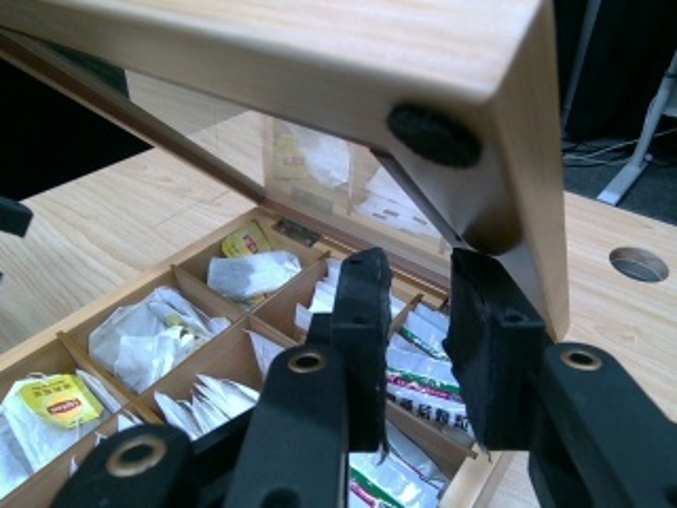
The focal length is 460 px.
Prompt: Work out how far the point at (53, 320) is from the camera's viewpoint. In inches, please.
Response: about 14.6in

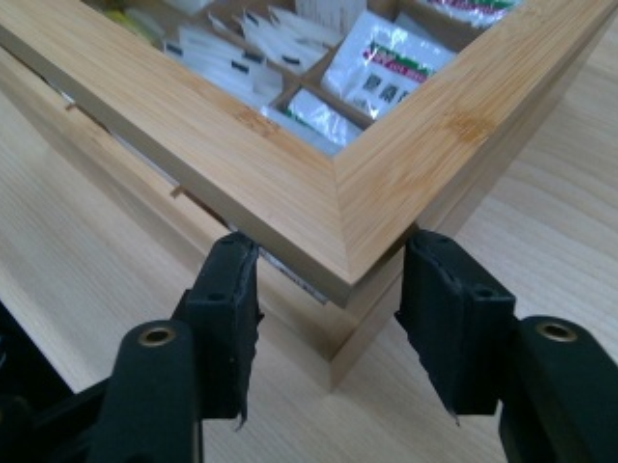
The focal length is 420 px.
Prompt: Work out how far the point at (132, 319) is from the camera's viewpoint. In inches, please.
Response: about 8.1in

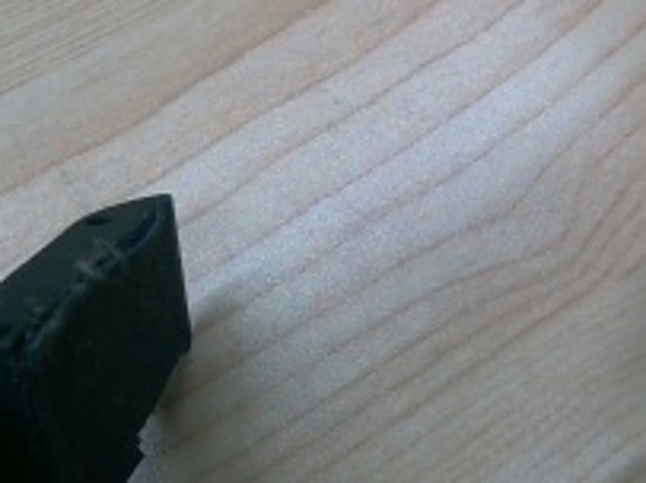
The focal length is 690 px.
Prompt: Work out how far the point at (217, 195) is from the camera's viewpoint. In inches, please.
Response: about 4.5in

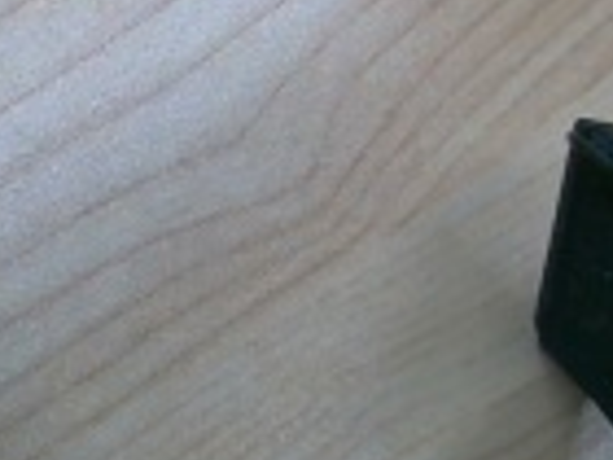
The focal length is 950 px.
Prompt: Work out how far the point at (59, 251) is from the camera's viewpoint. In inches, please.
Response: about 4.0in

